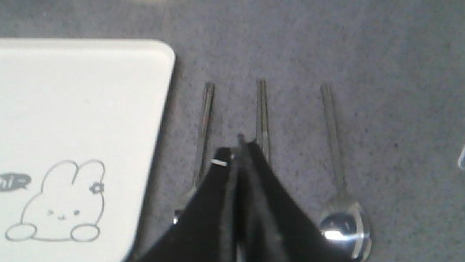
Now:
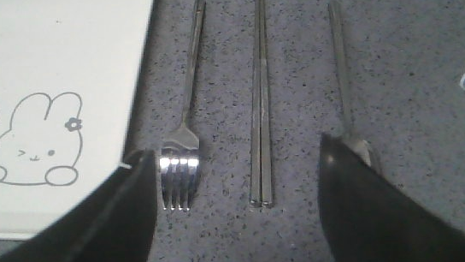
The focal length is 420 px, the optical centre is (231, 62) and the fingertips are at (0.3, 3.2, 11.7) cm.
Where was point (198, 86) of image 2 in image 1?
[207, 154]
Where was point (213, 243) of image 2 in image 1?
out of view
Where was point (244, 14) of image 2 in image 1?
[248, 94]
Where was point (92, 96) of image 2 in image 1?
[114, 163]
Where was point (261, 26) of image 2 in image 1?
[263, 104]
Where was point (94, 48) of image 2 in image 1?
[117, 123]
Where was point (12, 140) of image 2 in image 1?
[42, 202]
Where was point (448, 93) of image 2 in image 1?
[429, 162]
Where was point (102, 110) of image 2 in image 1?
[122, 176]
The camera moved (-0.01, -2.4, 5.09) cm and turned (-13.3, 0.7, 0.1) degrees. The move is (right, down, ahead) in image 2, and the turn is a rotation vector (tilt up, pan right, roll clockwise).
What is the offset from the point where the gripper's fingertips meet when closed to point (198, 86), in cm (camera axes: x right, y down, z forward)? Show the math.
In image 1: (207, 154)
Lens distortion: small
Without the rotation = (207, 154) rotated by (13.3, -0.7, -0.1) degrees = (203, 55)
Shift in y = 55 - 86 = -31 px
Pixels from centre = 55 - 62 = -7 px
Depth = (focal length * move down - pixels from centre * move ahead) / shift = (420 * (-2.4) - (-7) * 5.09) / (-31) = (-1008 - (-35.63)) / (-31) = -972.37 / (-31) = 31.4 cm
Right of the camera = (x - centre x) * depth / focal length = (198 - 231) * 31.4 / 420 = -2.5 cm
Down from the camera = (y - centre y) * depth / focal length = (86 - 62) * 31.4 / 420 = 1.8 cm
From the fingertips = (right, down, depth) - fingertips = (-2.5, 1.8, 31.4) - (0.3, 3.2, 11.7) = (-2.8, -1.4, 19.7) cm
Between the fingers? no
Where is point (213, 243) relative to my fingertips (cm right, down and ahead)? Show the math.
In image 1: out of view, so can't triangulate
Estimated depth ≈ 24.7 cm
Right of the camera ≈ -1.1 cm
Down from the camera ≈ 10.5 cm
From the fingertips = (right, down, depth) - fingertips = (-1.1, 10.5, 24.7) - (0.3, 3.2, 11.7) = (-1.4, 7.3, 13.0) cm
Between the fingers? no
